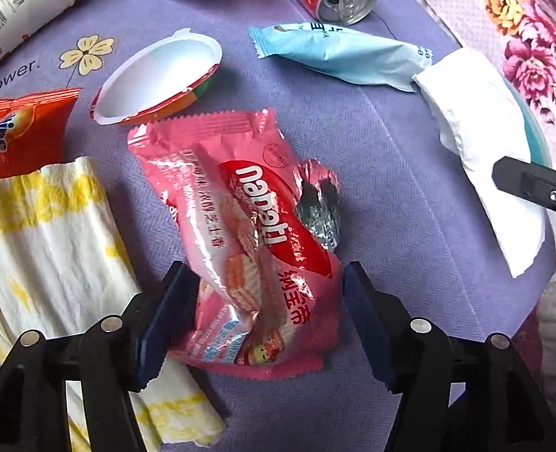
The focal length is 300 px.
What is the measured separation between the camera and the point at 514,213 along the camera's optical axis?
0.126 m

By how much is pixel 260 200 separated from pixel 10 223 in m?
0.100

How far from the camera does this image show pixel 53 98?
3.58 inches

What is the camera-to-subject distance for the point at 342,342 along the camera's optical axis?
0.132 metres

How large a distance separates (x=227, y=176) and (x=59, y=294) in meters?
0.082

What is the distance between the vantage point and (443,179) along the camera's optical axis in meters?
0.169

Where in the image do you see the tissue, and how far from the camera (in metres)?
(478, 122), 0.117 metres

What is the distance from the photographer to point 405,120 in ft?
0.571

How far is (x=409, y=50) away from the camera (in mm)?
145

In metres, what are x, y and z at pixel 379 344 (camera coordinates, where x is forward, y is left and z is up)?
(0.081, -0.031, -0.036)

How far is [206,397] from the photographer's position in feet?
0.355

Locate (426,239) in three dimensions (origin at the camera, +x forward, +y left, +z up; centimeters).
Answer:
(15.6, -8.6, -0.9)

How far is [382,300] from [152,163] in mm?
98

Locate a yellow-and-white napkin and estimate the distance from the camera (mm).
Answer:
(42, 247), 85 mm

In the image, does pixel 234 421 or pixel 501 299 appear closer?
pixel 234 421

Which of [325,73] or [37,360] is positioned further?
[325,73]

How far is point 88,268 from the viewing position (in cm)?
9.5

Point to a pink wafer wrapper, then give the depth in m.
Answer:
(258, 228), 0.110 m

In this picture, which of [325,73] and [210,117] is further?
[325,73]

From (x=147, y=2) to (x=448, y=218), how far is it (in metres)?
0.262

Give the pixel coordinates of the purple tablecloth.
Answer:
(392, 180)
